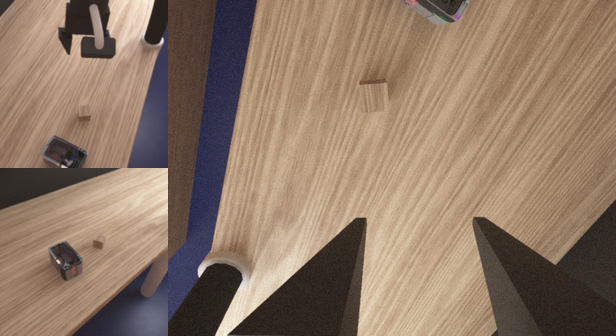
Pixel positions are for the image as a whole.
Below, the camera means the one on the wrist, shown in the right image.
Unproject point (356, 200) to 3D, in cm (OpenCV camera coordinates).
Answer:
(-6.3, 5.8, 46.3)

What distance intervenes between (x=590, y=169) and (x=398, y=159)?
351 mm

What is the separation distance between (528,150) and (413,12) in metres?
0.287

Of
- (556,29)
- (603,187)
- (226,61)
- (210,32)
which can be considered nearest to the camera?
(556,29)

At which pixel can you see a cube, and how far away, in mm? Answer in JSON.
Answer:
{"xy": [374, 95], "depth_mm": 348}

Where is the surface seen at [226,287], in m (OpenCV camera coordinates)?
(-0.283, 0.204, 0.447)

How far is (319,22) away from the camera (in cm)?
33.7

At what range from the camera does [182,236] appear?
46.30 inches

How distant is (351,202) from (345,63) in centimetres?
23.0

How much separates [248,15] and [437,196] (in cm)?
86.6

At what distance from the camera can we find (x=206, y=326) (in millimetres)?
385

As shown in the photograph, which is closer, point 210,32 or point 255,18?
point 255,18

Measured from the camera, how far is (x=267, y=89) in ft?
1.209

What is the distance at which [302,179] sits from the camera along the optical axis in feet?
1.430

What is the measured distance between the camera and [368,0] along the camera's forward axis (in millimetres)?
331

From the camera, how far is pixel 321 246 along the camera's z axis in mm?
503

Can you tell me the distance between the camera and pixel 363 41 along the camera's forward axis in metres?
0.351

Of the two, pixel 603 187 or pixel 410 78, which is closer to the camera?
pixel 410 78
